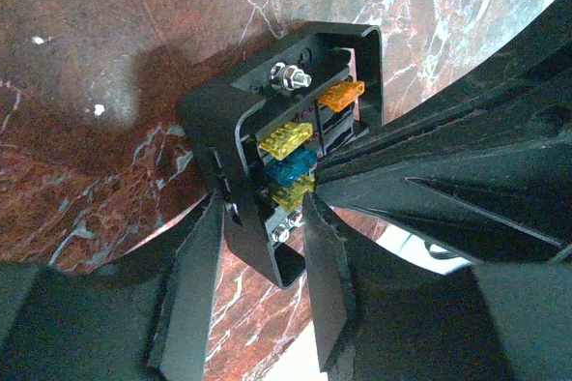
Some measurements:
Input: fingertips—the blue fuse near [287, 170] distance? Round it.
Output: 2cm
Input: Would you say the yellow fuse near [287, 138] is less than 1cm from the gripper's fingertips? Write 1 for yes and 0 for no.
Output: 0
